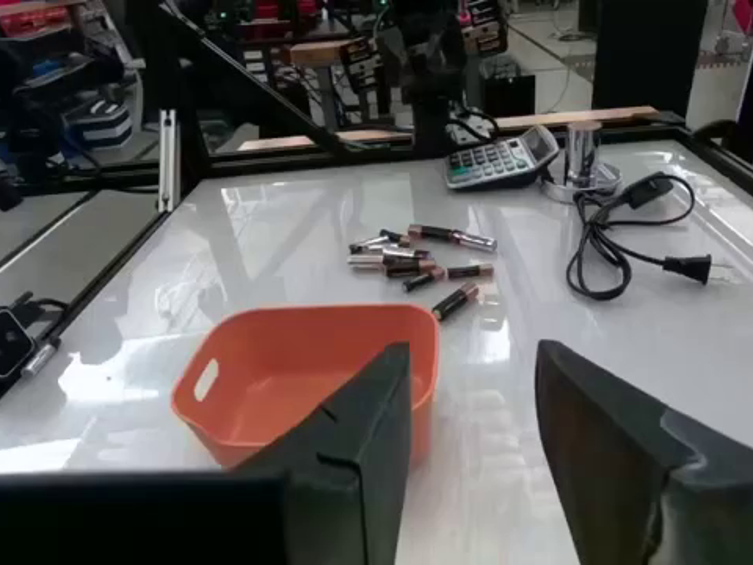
Q: If the jaws kept going straight ahead, would they pass within 2 inches of the black-and-copper battery at (468, 292)? Write 1 for yes and 0 for no.
A: 0
Q: Check whether the plug at (694, 267) sits less than 8 inches away from the jaw tips. Write 1 for yes and 0 for no.
A: 0
Q: Is the orange tray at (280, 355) found on the right side of the jaws from the camera's view? Write 1 for yes and 0 for no.
A: 0
Q: Estimate the camera's range to the black-and-copper battery at (468, 292). Roughly is fine.
A: Approximately 17 inches
Q: Forward distance along the gripper's pointing direction, fingertips to the orange tray? Roughly is fine.
A: Approximately 9 inches
